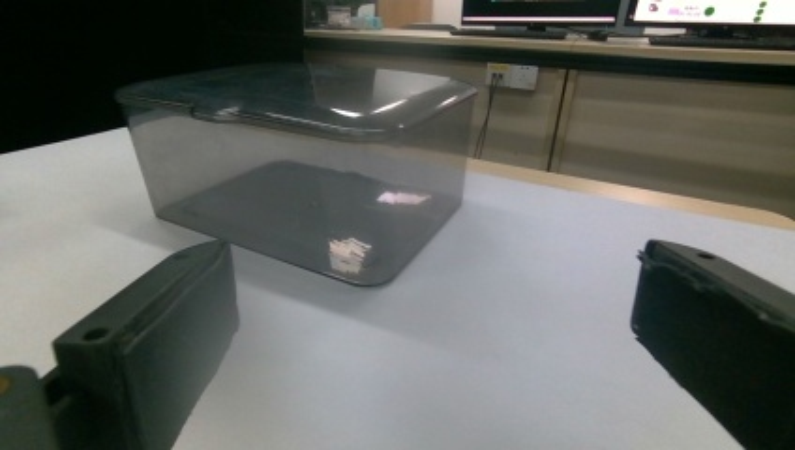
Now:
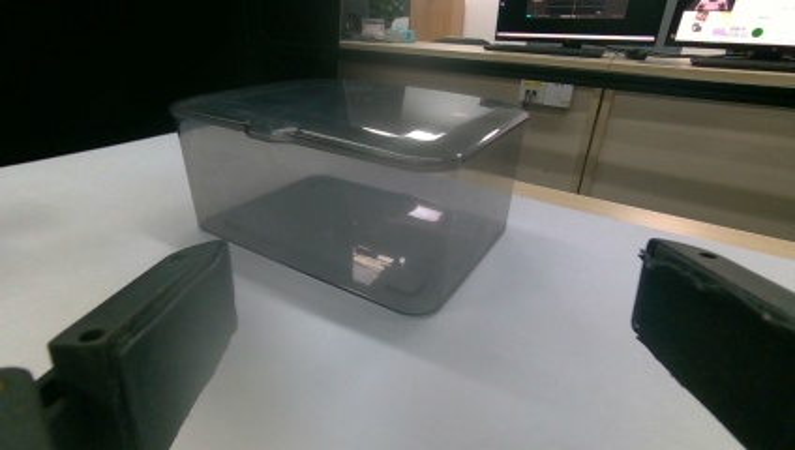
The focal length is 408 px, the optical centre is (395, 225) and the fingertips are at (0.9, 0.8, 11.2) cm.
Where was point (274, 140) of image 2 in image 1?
[220, 121]
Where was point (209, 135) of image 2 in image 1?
[156, 121]
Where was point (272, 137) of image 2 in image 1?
[217, 118]
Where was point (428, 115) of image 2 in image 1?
[378, 92]
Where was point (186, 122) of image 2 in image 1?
[132, 108]
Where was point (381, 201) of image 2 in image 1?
[329, 177]
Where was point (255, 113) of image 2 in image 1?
[201, 95]
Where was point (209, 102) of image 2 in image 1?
[156, 87]
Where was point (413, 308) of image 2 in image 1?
[366, 279]
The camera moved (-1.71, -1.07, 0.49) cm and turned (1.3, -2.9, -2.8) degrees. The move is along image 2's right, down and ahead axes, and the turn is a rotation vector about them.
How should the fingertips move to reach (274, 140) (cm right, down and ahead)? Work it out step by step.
In image 1: (220, 121)
Lens distortion: small, but the parallax is too slight for a reliable depth
Estimated depth ≈ 25.2 cm
Right of the camera = (x − centre x) × depth ÷ focal length = (274 − 395) × 25.2 ÷ 408 = -7.5 cm
Down from the camera = (y − centre y) × depth ÷ focal length = (140 − 225) × 25.2 ÷ 408 = -5.2 cm
Offset = (right, down, depth) − fingertips = (-7.5, -5.2, 25.2) − (0.9, 0.8, 11.2) = (-8.4, -6.0, 14.0) cm
Between the fingers? no
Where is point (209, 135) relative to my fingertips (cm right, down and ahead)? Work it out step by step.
In image 1: (156, 121)
Lens distortion: small
Corrected for the turn = (156, 121) rotated by (-1.3, 2.9, 2.8) degrees = (189, 123)
Disparity in x = 189 − 209 = -20 px
Pixels from centre = 189 − 395 = -206 px
Depth = (focal length × move right − pixels from centre × move ahead) ÷ disparity = (408 × (-1.71) − (-206) × 0.49) ÷ (-20) = (-697.68 − (-100.94)) ÷ (-20) = -596.74 ÷ (-20) = 29.8 cm
Right of the camera ≈ -13.8 cm
Down from the camera ≈ -6.6 cm
Offset = (right, down, depth) − fingertips = (-13.8, -6.6, 29.8) − (0.9, 0.8, 11.2) = (-14.7, -7.4, 18.6) cm
Between the fingers? no
